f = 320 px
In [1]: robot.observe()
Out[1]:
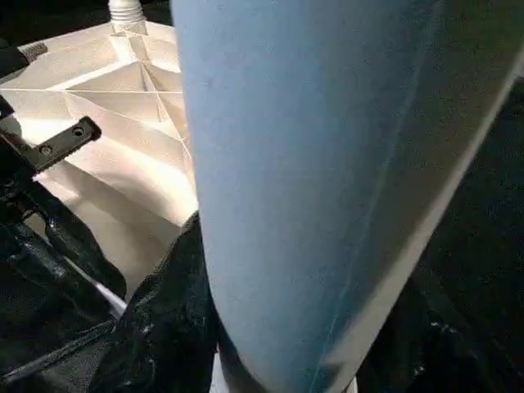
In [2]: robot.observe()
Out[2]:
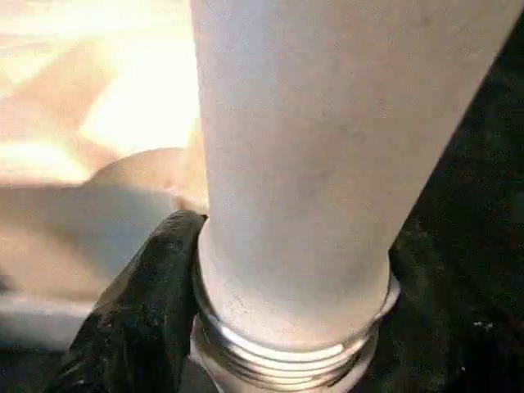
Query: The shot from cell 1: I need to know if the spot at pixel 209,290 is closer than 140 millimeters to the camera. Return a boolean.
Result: true
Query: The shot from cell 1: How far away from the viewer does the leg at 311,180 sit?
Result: The depth is 47 millimeters.
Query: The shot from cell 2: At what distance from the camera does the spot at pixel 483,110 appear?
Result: Looks like 205 millimeters.
